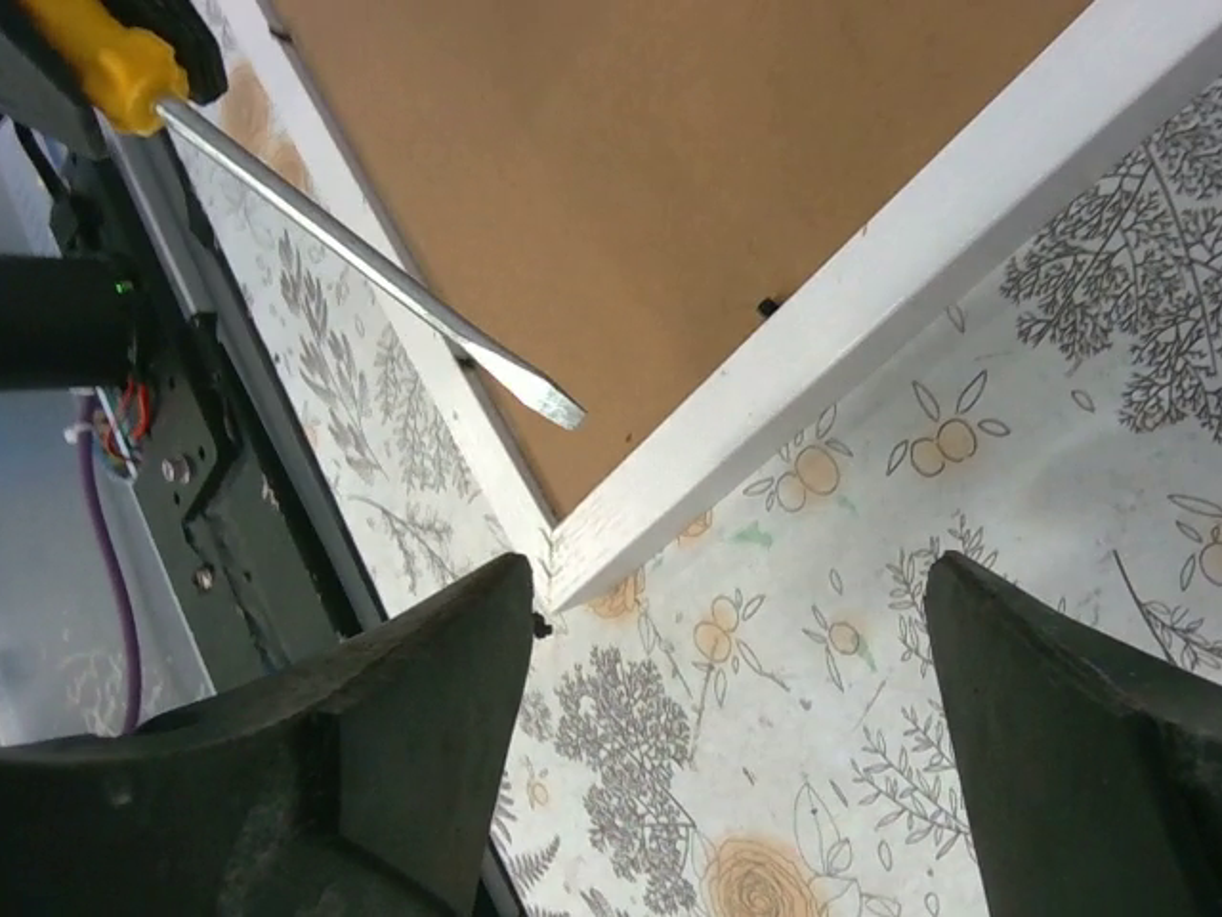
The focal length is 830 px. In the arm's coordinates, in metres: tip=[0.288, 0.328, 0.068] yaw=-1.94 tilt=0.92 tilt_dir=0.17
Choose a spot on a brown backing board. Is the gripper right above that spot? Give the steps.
Brown backing board: pixel (632, 153)
Where the gripper would land: (876, 517)
Gap right in the image ≈ -0.055 m
Gap up in the image ≈ 0.088 m
Image right, in the arm's axes = (cos(yaw), sin(yaw)) = (cos(-1.94), sin(-1.94)) = (-0.361, -0.933)
Image up, in the arm's axes = (-sin(yaw), cos(yaw)) = (0.933, -0.361)
Move = gap right * image right + gap up * image up = -0.055 * (-0.361, -0.933) + 0.088 * (0.933, -0.361) = (0.102, 0.020) m
New position = tip + move = (0.288, 0.328) + (0.102, 0.020) = (0.390, 0.348) m
Length of the move = sqrt(0.102^2 + 0.020^2) = 0.104 m
Lined up (within 0.02 m)? 0.104 >= 0.02, so no
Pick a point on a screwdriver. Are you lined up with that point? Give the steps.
Screwdriver: pixel (121, 58)
Where the gripper would land: (876, 517)
Gap right in the image ≈ -0.084 m
Gap up in the image ≈ 0.089 m
Image right, in the arm's axes = (cos(yaw), sin(yaw)) = (cos(-1.94), sin(-1.94)) = (-0.361, -0.933)
Image up, in the arm's axes = (-sin(yaw), cos(yaw)) = (0.933, -0.361)
Move = gap right * image right + gap up * image up = -0.084 * (-0.361, -0.933) + 0.089 * (0.933, -0.361) = (0.113, 0.046) m
New position = tip + move = (0.288, 0.328) + (0.113, 0.046) = (0.401, 0.374) m
Length of the move = sqrt(0.113^2 + 0.046^2) = 0.122 m
Lined up (within 0.02 m)? 0.122 >= 0.02, so no
